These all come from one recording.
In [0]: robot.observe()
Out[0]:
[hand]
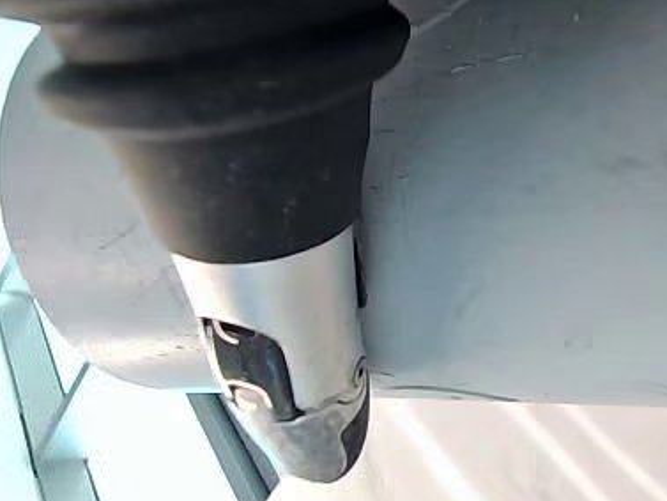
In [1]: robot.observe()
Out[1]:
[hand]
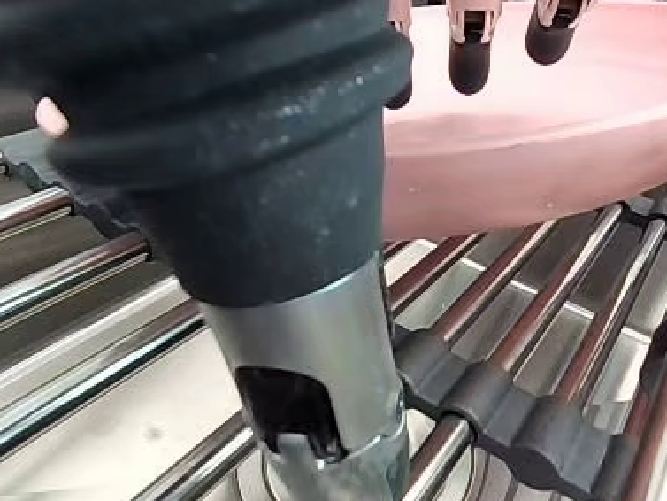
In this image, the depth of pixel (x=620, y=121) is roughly 93 millimetres.
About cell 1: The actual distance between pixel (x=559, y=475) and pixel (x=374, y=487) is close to 38 millimetres.
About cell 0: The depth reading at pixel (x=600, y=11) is 76 millimetres.
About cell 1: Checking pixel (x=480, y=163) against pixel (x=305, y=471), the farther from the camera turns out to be pixel (x=480, y=163).
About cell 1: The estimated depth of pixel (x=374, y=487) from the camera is 69 millimetres.
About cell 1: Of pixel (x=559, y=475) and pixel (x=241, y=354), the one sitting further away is pixel (x=559, y=475).
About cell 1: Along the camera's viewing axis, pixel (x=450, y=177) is 103 millimetres out.
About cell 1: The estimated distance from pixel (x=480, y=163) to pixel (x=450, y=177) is 7 millimetres.
